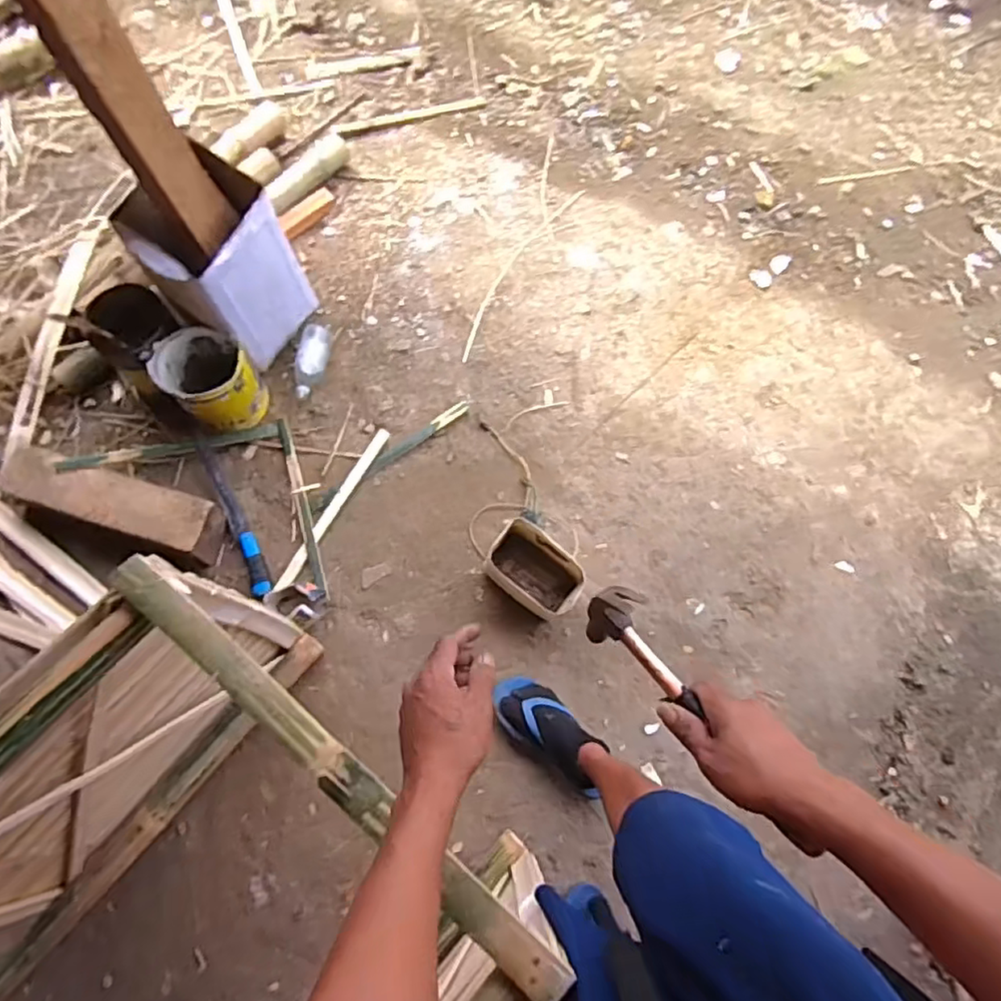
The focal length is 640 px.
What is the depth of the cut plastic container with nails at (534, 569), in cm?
128.0
